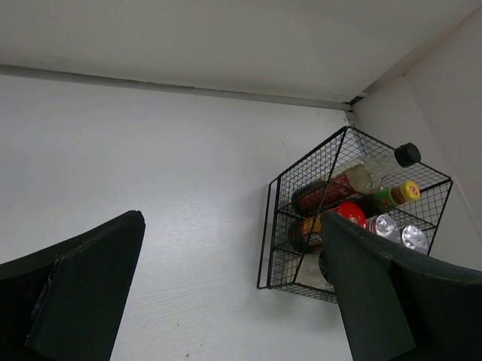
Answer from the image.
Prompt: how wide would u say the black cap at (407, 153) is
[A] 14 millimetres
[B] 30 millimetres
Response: [B]

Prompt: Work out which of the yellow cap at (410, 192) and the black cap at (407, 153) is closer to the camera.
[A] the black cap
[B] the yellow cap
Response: [A]

